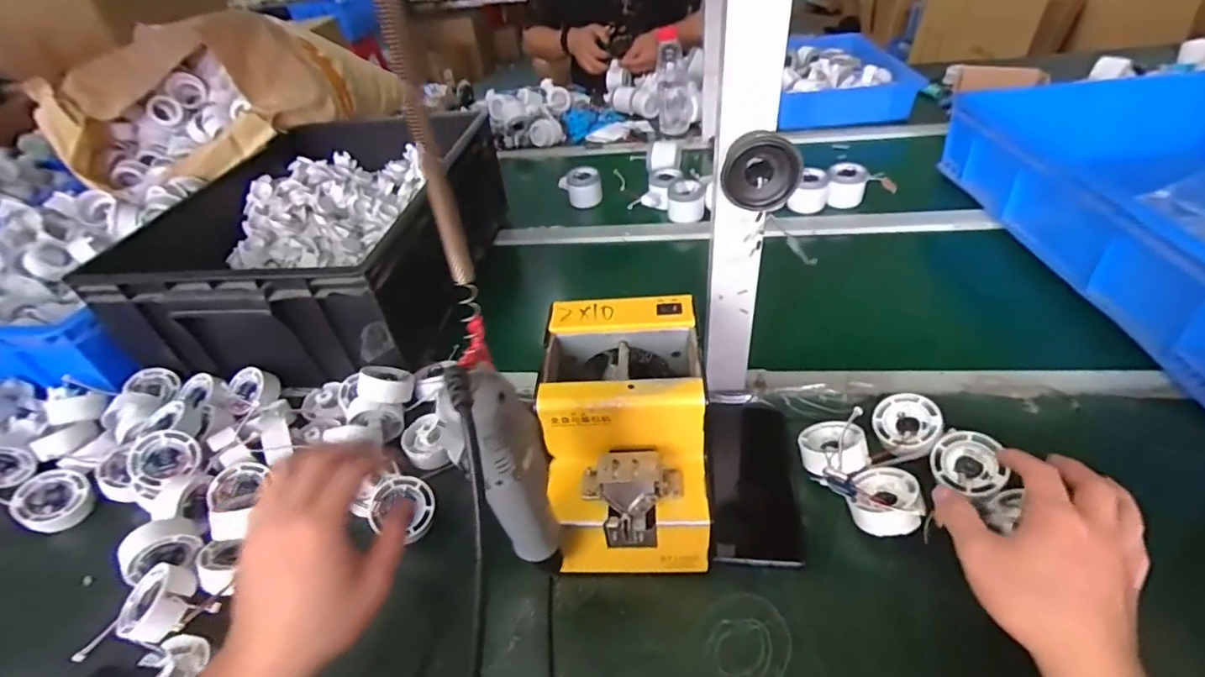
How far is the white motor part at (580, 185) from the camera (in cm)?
96.4
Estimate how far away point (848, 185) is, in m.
0.83
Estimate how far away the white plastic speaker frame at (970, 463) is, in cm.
45.5
